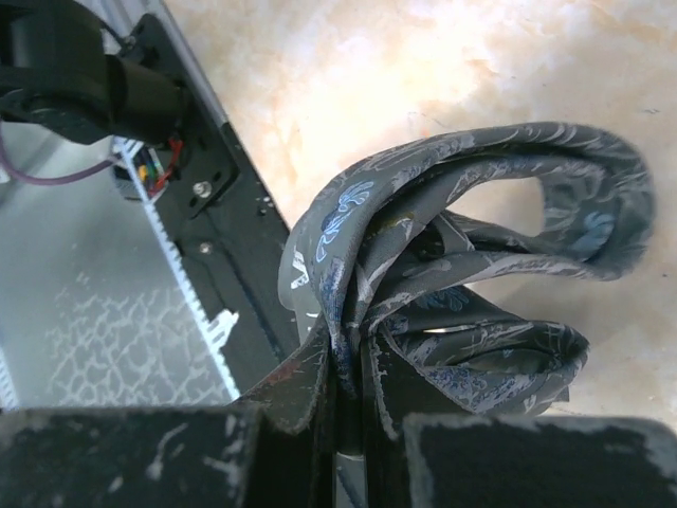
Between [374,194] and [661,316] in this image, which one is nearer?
[374,194]

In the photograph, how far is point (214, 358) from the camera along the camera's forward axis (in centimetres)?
39.9

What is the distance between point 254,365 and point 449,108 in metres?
0.24

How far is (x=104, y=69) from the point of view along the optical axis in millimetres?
329

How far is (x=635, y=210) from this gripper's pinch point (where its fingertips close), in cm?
16.7

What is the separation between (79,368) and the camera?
1.677ft

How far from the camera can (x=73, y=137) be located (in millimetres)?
347

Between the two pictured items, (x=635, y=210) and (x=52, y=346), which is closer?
(x=635, y=210)

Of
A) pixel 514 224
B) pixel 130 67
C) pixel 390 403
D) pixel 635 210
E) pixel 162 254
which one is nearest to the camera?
pixel 390 403

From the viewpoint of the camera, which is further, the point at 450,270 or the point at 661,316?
the point at 661,316

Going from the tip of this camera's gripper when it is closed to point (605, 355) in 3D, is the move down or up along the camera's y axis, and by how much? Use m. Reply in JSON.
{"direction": "down", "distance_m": 0.034}

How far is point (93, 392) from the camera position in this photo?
49.7 centimetres

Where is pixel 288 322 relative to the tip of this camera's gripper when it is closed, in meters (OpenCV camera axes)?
(-0.044, 0.032, 0.211)

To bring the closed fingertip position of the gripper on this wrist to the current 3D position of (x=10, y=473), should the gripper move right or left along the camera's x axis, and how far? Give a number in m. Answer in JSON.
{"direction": "left", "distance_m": 0.027}

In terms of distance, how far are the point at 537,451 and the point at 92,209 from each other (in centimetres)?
54.7

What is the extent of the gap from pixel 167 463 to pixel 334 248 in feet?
0.30

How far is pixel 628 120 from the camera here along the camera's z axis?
9.20 inches

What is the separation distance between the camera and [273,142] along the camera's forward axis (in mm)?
370

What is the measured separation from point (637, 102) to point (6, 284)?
69.9 centimetres

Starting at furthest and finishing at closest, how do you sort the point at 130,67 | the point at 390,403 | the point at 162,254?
the point at 162,254 → the point at 130,67 → the point at 390,403

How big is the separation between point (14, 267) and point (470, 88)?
1.934 feet

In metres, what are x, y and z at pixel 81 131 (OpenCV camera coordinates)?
(-0.185, -0.088, 0.341)

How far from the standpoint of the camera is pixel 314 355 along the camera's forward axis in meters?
0.10

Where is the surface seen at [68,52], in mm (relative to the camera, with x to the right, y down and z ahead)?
(-176, -132, 308)

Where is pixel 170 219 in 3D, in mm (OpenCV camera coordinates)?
(-153, -31, 430)

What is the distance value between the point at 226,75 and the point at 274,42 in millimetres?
55

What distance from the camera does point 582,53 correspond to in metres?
0.25
